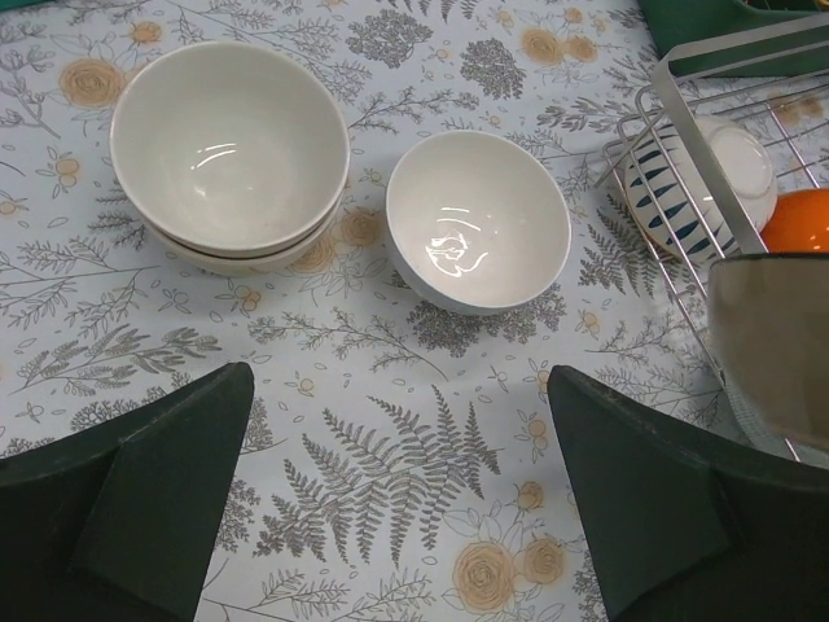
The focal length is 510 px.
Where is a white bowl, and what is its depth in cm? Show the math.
Pixel: (476, 213)
Opposite edges: (387, 222), (569, 222)
Apparent size = 569 - 387 = 182 px
Actual size: about 11.3 cm
Distance from the camera = focal length * actual size / apparent size = 510 * 11.3 / 182 = 31.7 cm
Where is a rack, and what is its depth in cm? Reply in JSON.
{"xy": [784, 110], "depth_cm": 49.8}
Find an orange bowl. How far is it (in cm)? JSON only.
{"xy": [798, 226], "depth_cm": 36.9}
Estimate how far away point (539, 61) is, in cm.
43.9
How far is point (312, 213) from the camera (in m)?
0.275
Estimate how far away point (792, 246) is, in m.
0.369
